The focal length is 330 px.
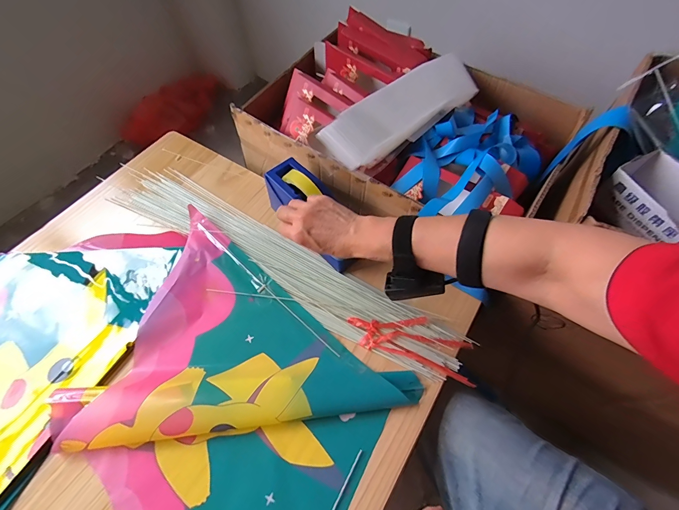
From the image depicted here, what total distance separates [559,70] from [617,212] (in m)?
0.424

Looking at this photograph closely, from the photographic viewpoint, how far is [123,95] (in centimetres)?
143.6

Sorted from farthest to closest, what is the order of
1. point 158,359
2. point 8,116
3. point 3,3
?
1. point 8,116
2. point 3,3
3. point 158,359

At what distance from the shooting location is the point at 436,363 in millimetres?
491

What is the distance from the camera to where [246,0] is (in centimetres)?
141.0

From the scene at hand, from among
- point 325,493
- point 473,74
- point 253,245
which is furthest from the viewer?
point 473,74

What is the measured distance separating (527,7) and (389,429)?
29.87 inches

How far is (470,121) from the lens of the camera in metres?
0.652

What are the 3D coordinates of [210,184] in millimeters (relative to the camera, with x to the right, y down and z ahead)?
(-268, -147, 685)

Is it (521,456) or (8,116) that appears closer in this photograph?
(521,456)

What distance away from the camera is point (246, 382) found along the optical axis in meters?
0.473

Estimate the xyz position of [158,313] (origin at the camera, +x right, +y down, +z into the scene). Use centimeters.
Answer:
(-29.3, 9.5, 53.2)

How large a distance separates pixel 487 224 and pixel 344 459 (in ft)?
1.152

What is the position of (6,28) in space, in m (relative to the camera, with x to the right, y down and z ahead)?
(-1.154, -0.784, 1.140)

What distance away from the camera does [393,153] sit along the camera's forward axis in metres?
0.574

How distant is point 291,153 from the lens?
0.637 m

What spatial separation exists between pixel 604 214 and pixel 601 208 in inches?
0.40

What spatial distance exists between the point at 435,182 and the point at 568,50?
39.5 cm

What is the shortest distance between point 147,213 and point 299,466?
1.763 feet

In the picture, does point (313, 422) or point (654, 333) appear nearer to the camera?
point (654, 333)

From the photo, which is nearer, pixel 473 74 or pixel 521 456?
pixel 521 456

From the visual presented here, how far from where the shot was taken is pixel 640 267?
0.742 ft

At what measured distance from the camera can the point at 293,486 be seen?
16.72 inches
